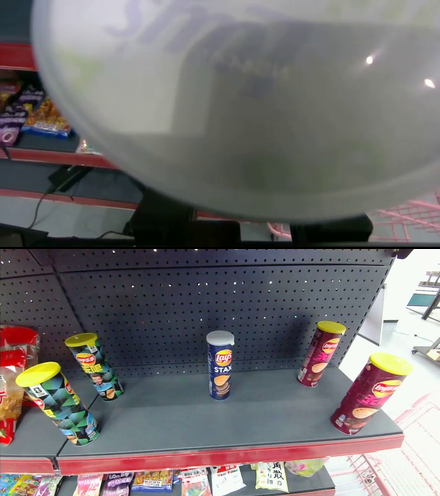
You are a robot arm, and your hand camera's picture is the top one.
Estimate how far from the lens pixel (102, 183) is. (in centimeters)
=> 105.3 centimeters
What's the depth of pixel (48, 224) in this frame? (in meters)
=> 1.044 meters
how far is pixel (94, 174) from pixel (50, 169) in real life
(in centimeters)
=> 20.7 centimeters
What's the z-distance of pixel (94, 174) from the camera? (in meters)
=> 1.077 meters
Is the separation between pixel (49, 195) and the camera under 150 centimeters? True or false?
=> True
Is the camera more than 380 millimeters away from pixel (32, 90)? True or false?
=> True
